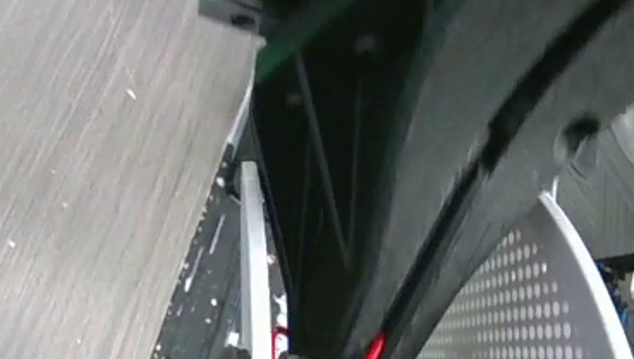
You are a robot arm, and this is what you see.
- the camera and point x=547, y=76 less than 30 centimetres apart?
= yes
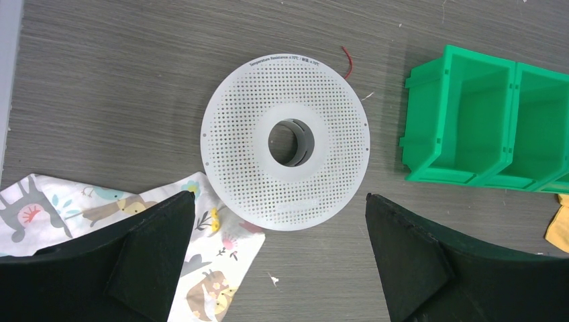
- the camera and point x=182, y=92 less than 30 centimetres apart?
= no
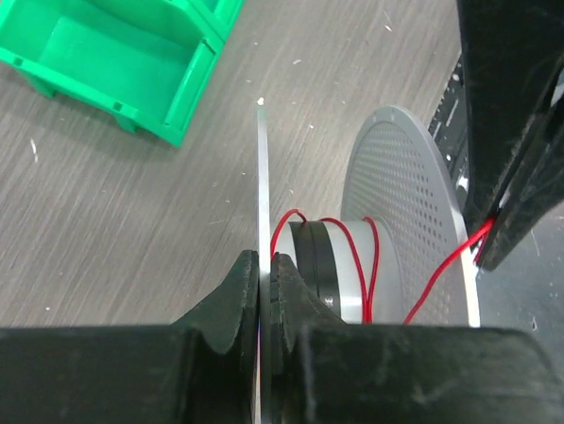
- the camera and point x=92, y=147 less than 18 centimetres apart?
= no
